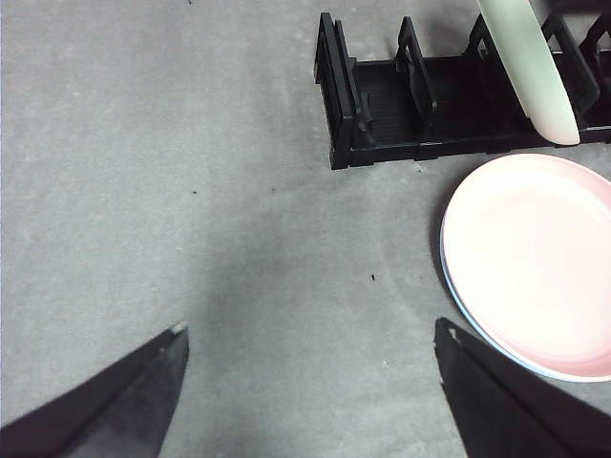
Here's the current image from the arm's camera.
gripper move toward the rack at (382, 106): 7 cm to the right, 3 cm up, 36 cm forward
remaining gripper advance to the pink plate at (535, 259): 25 cm
the pink plate at (535, 259) lateral position vs fingertips: 20 cm to the right
